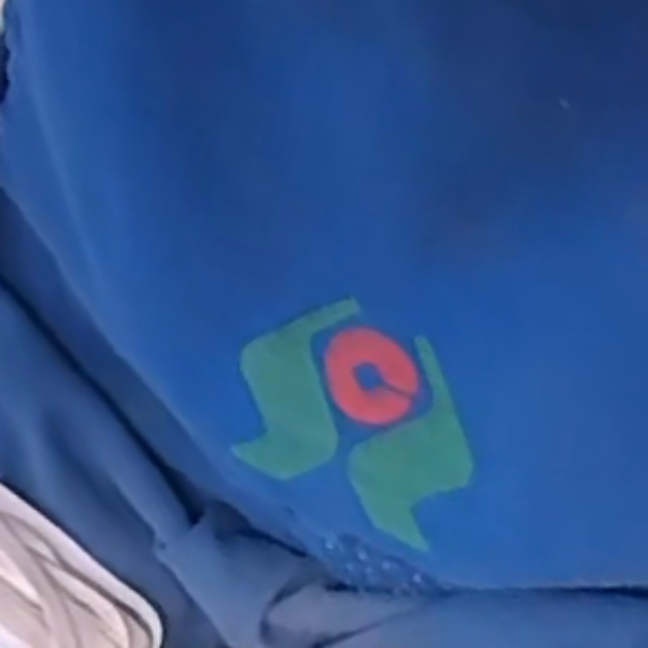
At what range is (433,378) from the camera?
1.039 feet

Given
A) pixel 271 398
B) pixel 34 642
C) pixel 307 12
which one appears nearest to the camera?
pixel 307 12

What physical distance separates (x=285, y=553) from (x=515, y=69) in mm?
250

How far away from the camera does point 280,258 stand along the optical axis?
1.027 feet

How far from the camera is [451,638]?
412 millimetres

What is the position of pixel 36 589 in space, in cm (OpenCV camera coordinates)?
(-9.8, 9.0, 44.2)

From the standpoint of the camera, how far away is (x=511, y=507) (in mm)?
318

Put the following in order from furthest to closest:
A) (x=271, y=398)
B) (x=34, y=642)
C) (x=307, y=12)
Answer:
1. (x=34, y=642)
2. (x=271, y=398)
3. (x=307, y=12)

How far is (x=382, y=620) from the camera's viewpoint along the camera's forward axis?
42.4 centimetres

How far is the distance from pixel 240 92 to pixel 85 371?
0.199m

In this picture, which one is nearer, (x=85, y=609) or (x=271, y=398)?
(x=271, y=398)

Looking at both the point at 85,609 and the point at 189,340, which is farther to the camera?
the point at 85,609

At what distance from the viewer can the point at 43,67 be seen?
12.31 inches

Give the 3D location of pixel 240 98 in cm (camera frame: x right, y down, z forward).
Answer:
(-1.7, -4.7, 28.0)

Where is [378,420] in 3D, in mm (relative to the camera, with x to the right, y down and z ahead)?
(14, 24, 329)

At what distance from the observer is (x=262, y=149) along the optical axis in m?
0.288

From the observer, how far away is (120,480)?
0.455 m

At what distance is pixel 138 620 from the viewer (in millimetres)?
470

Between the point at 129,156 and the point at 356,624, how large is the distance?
19.3 centimetres

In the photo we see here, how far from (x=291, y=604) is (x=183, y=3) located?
0.236 m

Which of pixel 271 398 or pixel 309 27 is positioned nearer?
pixel 309 27

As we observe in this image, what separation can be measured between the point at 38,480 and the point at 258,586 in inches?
3.39

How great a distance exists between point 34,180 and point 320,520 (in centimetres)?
12.2
